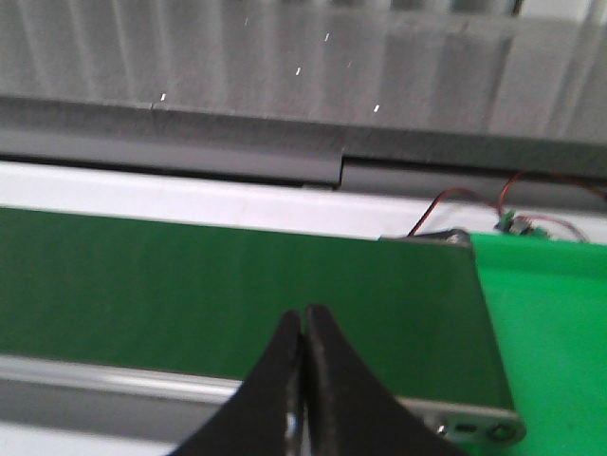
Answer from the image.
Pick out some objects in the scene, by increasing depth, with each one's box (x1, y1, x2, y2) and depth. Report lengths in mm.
1. dark green board: [0, 209, 512, 408]; 332 mm
2. black plastic part: [380, 228, 472, 248]; 379 mm
3. bright green mat: [473, 235, 607, 456]; 409 mm
4. small green electronic component: [495, 210, 550, 238]; 462 mm
5. red wire: [517, 215, 589, 242]; 474 mm

